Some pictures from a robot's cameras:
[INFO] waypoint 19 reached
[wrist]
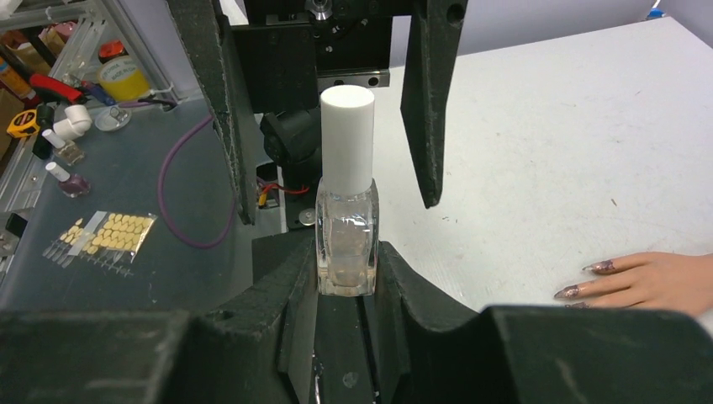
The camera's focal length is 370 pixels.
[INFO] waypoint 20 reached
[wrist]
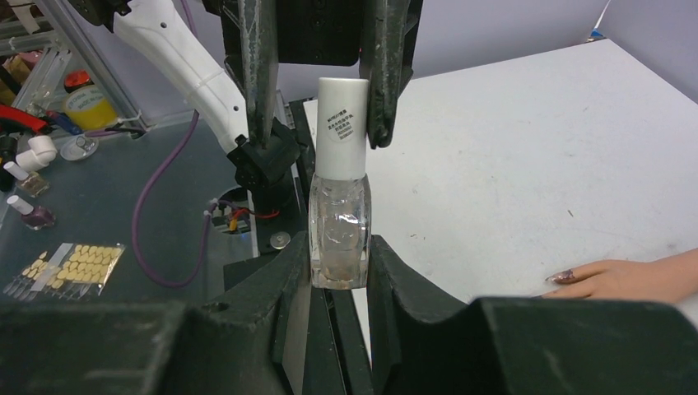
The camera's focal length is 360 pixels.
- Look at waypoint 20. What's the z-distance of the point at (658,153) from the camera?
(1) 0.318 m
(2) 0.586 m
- 2
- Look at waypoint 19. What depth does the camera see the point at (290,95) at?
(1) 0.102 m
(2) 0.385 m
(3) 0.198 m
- 3
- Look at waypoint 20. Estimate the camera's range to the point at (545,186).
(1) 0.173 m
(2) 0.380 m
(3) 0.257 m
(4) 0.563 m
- 4
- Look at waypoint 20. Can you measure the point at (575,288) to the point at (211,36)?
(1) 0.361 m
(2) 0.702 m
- 2
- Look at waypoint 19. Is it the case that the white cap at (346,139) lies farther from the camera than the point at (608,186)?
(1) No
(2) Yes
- 1
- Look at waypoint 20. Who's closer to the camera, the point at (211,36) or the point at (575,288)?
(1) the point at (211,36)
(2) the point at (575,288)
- 2
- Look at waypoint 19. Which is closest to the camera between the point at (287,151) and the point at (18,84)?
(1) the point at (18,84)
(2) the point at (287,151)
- 2
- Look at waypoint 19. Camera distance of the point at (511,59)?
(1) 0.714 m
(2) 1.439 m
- 1
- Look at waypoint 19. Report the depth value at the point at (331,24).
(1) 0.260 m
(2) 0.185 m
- 2
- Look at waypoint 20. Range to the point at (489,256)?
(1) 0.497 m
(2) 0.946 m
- 1
